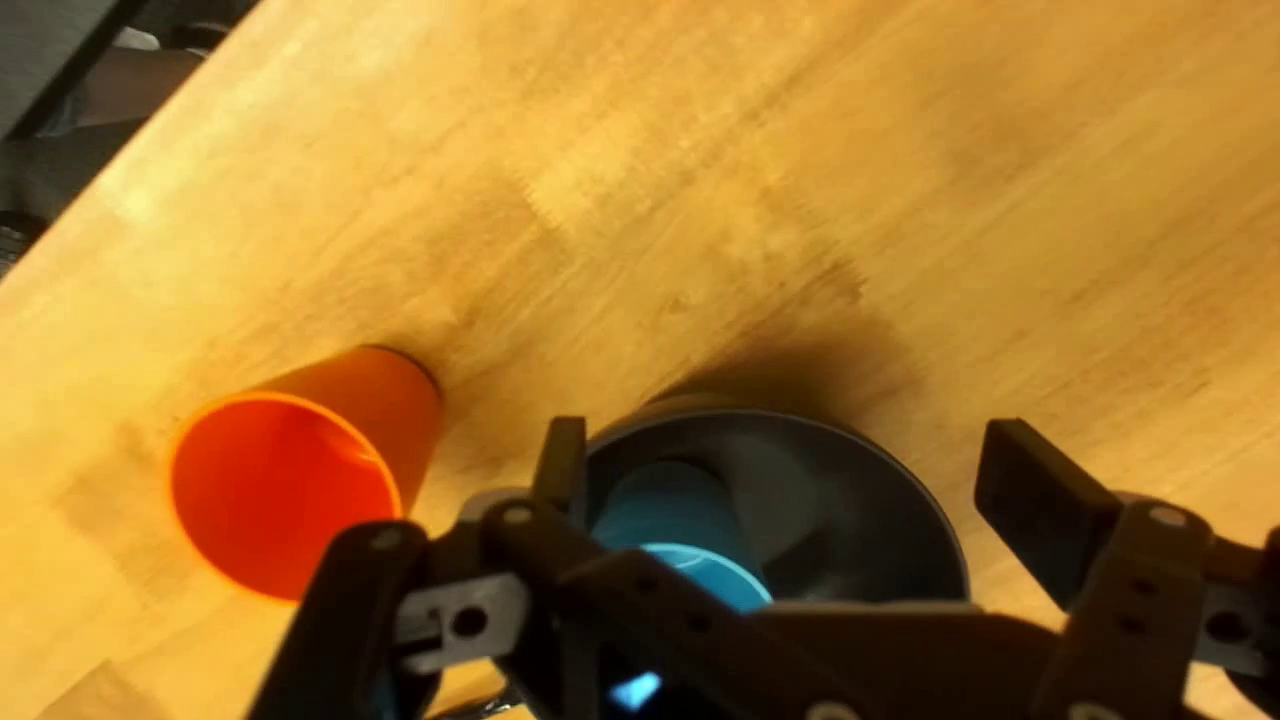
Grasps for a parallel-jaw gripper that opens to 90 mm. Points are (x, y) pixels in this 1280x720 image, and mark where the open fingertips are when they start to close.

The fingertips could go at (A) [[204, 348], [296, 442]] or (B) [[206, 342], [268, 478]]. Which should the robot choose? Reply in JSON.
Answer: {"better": "A", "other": "slips"}

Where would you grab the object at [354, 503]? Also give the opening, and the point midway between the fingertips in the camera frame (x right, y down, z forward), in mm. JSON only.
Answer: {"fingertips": [[272, 345], [322, 567]], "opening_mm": 88, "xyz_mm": [-124, 35, 264]}

